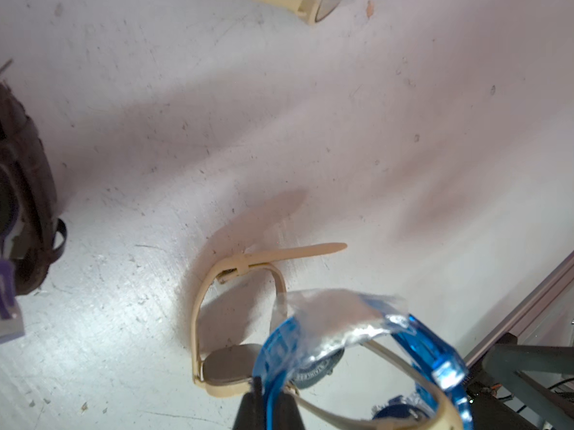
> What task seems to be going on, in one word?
Grasping
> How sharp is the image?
The image is a little soft and grainy, though the main shapes are clear.
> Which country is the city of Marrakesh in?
Marrakesh is in Morocco.
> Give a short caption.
A gripper hovers near a shiny blue item and strapped items on a scuffed white surface.
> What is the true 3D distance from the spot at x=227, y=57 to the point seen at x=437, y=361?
~0.128 metres
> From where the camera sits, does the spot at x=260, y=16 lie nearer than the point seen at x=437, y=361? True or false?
false
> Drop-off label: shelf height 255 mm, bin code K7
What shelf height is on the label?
The label gives a shelf height of 255 mm.
